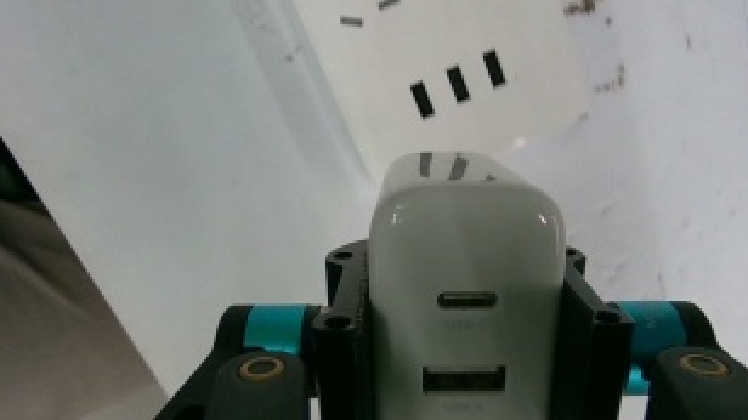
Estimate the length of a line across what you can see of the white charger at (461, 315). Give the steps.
Actual size ≈ 3.2 cm
Edges: (372, 315), (557, 315)
Apparent size = 557 − 372 = 185 px
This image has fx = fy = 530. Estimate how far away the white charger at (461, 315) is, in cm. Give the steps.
Distance = focal length × actual size / apparent size = 530 × 3.2 / 185 = 9.2 cm
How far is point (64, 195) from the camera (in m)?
0.221
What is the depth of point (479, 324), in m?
0.092
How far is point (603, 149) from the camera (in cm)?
22.7
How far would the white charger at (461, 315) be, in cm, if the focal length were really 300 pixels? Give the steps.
Distance = focal length × actual size / apparent size = 300 × 3.2 / 185 = 5.2 cm
